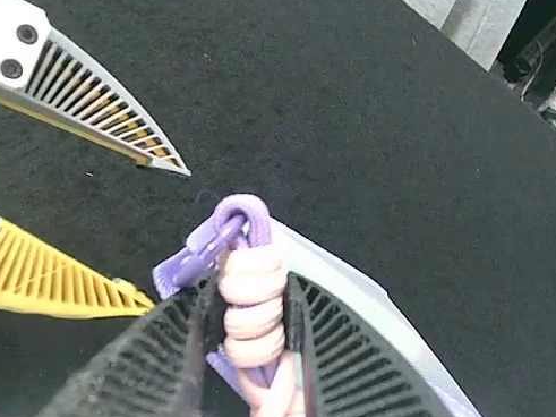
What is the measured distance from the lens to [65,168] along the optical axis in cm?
32.8

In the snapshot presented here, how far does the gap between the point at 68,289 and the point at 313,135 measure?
0.867 ft

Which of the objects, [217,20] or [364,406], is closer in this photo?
[364,406]

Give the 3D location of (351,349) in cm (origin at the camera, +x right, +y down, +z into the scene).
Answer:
(1.5, 2.8, 10.2)

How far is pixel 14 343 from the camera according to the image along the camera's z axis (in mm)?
277

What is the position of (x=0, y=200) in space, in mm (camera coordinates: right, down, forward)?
(-164, -5, 309)

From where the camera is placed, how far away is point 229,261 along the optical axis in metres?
0.124

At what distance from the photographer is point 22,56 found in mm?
140

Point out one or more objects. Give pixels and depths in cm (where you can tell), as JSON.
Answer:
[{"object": "purple ring", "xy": [241, 218]}, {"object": "pink coiled charm", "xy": [253, 308], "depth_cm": 12.2}, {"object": "purple pouch", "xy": [383, 308]}]

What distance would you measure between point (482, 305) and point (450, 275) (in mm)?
30

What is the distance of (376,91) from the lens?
42.9cm

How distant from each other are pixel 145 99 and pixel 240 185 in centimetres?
9.2

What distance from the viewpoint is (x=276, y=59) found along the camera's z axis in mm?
416

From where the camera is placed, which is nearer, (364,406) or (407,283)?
(364,406)

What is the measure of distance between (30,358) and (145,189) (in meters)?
0.118

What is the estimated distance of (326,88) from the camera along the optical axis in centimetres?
41.6

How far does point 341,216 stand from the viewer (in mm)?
366

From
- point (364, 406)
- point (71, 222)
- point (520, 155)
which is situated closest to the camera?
point (364, 406)
